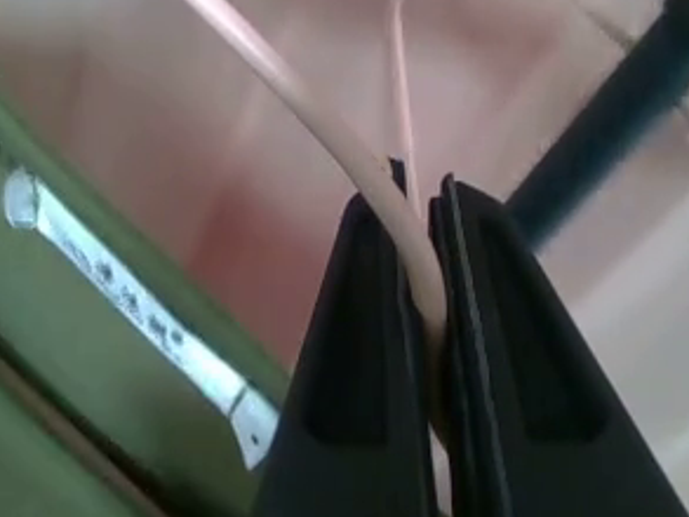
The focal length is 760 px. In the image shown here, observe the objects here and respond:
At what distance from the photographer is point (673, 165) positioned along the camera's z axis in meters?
0.535

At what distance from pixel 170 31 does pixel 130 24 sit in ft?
0.085

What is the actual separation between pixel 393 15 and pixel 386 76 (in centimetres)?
4.9

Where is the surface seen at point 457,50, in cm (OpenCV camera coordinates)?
(6.9, -12.6, 46.2)

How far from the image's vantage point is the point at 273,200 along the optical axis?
23.13 inches

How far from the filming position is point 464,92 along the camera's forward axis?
1.601ft

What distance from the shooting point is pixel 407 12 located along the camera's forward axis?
445 mm

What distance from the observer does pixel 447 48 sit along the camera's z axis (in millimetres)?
461

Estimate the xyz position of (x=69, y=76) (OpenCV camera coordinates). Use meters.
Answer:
(-0.190, -0.126, 0.532)

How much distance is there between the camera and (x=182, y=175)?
1.931ft

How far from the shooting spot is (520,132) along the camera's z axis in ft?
1.678

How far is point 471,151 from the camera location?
0.523 meters

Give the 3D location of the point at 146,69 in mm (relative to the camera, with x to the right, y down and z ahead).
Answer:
(-133, -127, 516)

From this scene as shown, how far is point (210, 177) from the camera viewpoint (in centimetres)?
58.1
